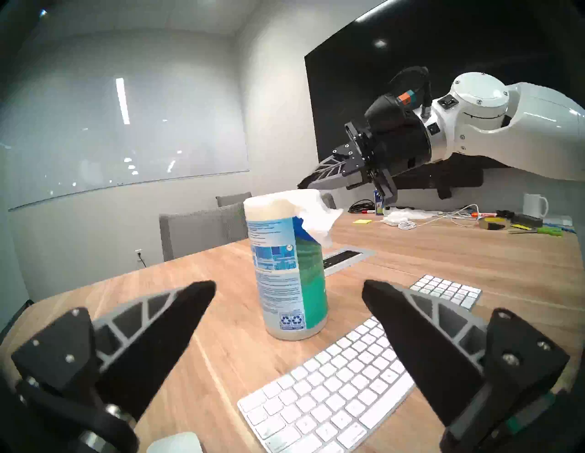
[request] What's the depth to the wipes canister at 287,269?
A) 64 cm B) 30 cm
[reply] B) 30 cm
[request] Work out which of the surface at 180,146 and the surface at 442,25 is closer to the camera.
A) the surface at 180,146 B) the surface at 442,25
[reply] B) the surface at 442,25
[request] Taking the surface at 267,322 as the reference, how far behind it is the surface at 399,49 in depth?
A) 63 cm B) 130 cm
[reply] A) 63 cm
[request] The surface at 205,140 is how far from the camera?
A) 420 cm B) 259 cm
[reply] B) 259 cm
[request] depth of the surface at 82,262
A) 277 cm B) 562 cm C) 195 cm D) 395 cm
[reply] C) 195 cm
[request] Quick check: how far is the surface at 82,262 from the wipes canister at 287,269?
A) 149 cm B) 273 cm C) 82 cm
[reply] B) 273 cm
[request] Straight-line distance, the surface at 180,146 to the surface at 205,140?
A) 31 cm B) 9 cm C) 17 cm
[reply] A) 31 cm
